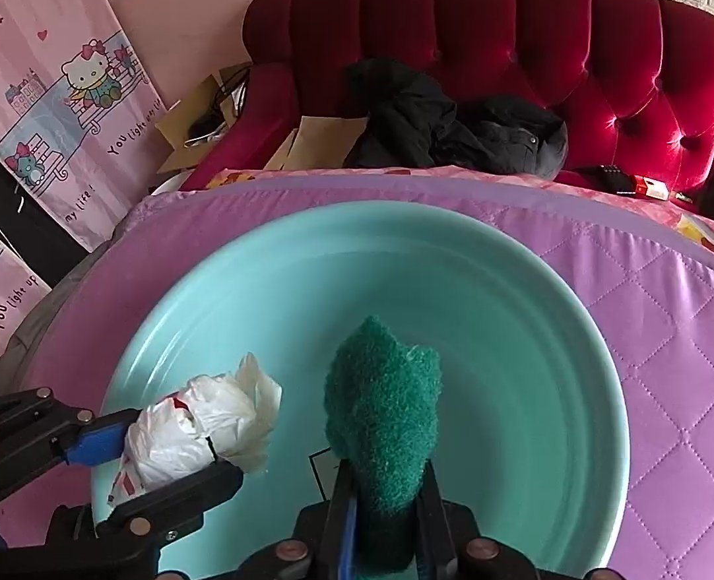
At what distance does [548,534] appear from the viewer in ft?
0.44

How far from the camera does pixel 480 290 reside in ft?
0.70

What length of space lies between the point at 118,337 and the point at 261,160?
0.69 m

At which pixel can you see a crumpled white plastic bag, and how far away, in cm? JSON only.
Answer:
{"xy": [200, 431], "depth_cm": 13.0}

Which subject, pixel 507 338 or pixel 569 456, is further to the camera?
pixel 507 338

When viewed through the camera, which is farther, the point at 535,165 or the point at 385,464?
the point at 535,165

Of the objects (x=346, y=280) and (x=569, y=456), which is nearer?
(x=569, y=456)

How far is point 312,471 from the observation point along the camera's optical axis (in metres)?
0.24

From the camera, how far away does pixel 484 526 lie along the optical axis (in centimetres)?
19.0

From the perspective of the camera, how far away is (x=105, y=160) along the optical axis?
117.9 centimetres

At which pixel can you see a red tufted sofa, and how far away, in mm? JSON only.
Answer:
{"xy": [524, 55], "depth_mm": 779}

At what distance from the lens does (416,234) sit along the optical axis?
230mm

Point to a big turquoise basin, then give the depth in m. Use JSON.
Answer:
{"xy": [557, 371], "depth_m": 0.170}

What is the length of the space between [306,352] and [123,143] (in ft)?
4.58

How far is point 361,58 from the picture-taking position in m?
0.91

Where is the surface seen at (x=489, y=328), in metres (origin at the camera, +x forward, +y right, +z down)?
(0.215, 0.073, 0.020)

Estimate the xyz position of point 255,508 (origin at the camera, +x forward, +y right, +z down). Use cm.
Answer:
(23.2, -6.9, 14.0)

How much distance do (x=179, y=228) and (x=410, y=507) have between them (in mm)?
423

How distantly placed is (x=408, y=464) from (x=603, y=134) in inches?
39.36

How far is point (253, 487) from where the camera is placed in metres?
0.24
